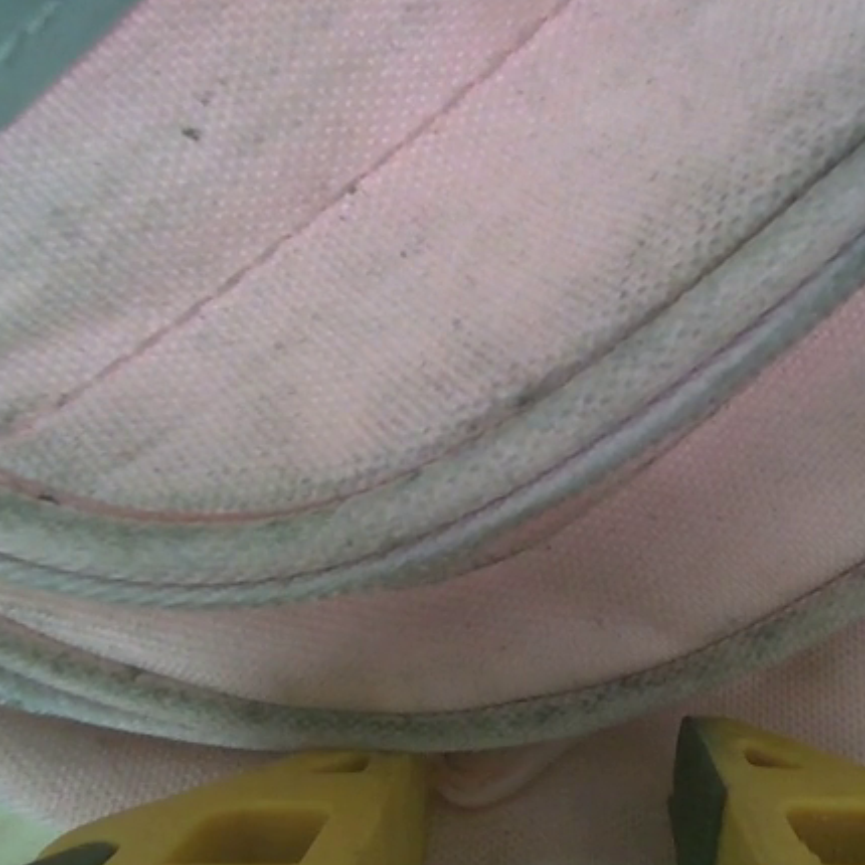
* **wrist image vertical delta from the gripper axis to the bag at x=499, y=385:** 0.043 m up.
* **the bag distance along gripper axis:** 0.010 m.
